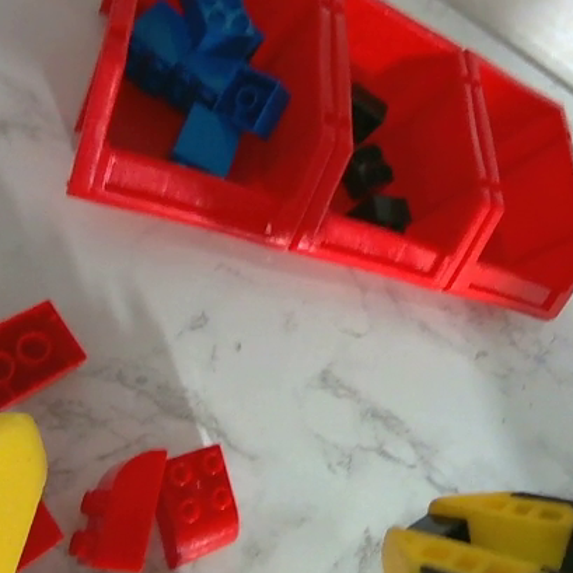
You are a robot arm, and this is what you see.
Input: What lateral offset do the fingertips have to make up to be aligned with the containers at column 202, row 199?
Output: 6.1 cm to the left.
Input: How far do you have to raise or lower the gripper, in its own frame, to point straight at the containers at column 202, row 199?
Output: 3.3 cm down.
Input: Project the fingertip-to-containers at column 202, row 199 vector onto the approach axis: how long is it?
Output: 19.7 cm.
